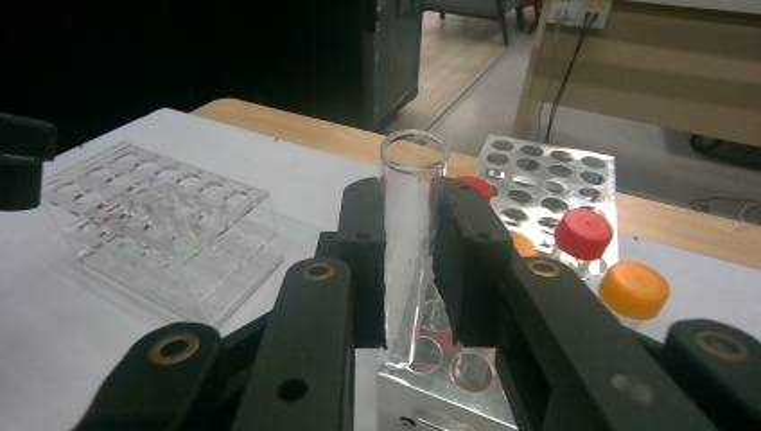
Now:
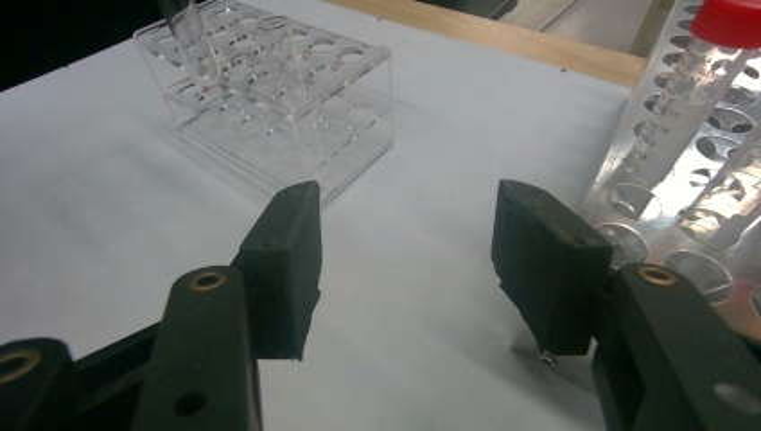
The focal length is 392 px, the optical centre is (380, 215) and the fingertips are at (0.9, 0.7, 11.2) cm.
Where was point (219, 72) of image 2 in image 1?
[116, 219]
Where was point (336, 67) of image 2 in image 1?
[221, 210]
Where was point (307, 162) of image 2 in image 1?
[201, 290]
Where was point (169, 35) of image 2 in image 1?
[70, 183]
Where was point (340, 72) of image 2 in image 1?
[225, 215]
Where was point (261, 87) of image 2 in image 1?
[153, 233]
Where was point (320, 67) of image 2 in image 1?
[208, 211]
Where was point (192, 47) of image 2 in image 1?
[92, 194]
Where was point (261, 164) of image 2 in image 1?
[158, 291]
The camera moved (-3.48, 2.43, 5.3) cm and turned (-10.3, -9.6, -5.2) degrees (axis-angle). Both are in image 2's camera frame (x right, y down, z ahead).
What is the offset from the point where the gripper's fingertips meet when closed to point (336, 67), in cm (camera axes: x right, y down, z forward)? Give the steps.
In image 1: (221, 210)
Lens distortion: small
With the camera's turn undone = (221, 210) rotated by (10.3, 9.6, 5.2) degrees = (295, 129)
Disparity in y = 129 - 67 = 62 px
Pixels from centre = 129 - 215 = -86 px
Depth = (focal length · move down - pixels from centre · move ahead) / disparity = (392 · 2.43 - (-86) · 5.3) / 62 = (952.56 - (-455.8)) / 62 = 1408.36 / 62 = 22.7 cm
Right of the camera = (x - centre x) · depth / focal length = (336 - 380) · 22.7 / 392 = -2.5 cm
Down from the camera = (y - centre y) · depth / focal length = (67 - 215) · 22.7 / 392 = -8.6 cm
From the fingertips = (right, down, depth) - fingertips = (-2.5, -8.6, 22.7) - (0.9, 0.7, 11.2) = (-3.4, -9.3, 11.5) cm
Would closing now pinch that exact spot? no
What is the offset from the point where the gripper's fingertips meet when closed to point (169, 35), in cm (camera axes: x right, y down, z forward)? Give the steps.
In image 1: (70, 183)
Lens distortion: small
With the camera's turn undone = (70, 183) rotated by (10.3, 9.6, 5.2) degrees = (163, 94)
Disparity in y = 94 - 35 = 59 px
Pixels from centre = 94 - 215 = -121 px
Depth = (focal length · move down - pixels from centre · move ahead) / disparity = (392 · 2.43 - (-121) · 5.3) / 59 = (952.56 - (-641.3)) / 59 = 1593.86 / 59 = 27.0 cm
Right of the camera ≈ -14.7 cm
Down from the camera ≈ -12.5 cm
From the fingertips = (right, down, depth) - fingertips = (-14.7, -12.5, 27.0) - (0.9, 0.7, 11.2) = (-15.6, -13.2, 15.8) cm
Would closing now pinch that exact spot? no
